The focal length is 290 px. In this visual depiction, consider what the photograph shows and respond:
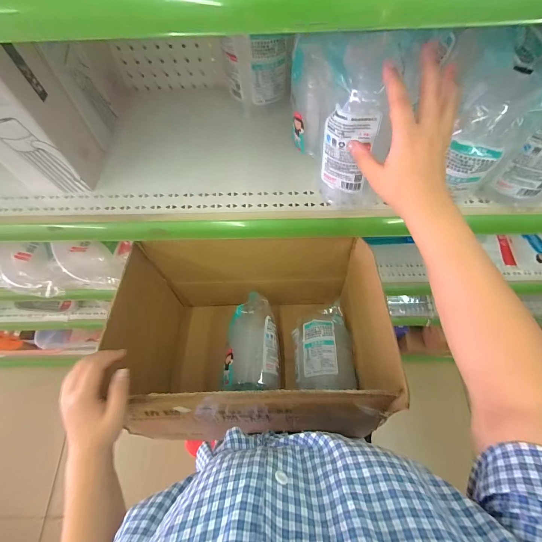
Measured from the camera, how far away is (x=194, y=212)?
458 millimetres

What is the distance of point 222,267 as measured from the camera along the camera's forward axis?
0.594 metres

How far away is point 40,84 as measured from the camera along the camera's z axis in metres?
0.374

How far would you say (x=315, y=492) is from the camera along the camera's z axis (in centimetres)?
24.4

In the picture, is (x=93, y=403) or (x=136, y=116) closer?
(x=93, y=403)

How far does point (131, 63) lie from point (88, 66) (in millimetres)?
113

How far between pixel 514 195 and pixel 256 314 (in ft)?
1.574

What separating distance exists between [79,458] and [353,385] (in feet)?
1.418

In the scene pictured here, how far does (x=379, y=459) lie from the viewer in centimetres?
25.2

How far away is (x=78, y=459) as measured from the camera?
31.9 centimetres

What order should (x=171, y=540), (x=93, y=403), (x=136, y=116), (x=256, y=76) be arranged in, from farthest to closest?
(x=136, y=116), (x=256, y=76), (x=93, y=403), (x=171, y=540)

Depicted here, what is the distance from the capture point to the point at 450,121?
285 millimetres

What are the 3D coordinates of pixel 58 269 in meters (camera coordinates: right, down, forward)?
(-0.490, -0.003, 0.661)

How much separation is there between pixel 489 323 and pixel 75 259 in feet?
2.599

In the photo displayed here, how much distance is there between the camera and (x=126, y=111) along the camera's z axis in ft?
1.874

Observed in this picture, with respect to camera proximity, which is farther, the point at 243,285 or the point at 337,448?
the point at 243,285

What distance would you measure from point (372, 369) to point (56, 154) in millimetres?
581

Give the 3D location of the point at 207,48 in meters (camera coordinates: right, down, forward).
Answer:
(-0.123, -0.432, 0.555)

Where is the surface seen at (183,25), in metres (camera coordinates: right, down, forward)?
(-0.160, -0.448, 0.521)

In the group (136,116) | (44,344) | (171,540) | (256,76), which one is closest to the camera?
(171,540)

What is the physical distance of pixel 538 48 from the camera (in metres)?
0.363

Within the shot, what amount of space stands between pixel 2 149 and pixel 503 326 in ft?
2.133

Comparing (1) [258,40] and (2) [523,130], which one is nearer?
(2) [523,130]
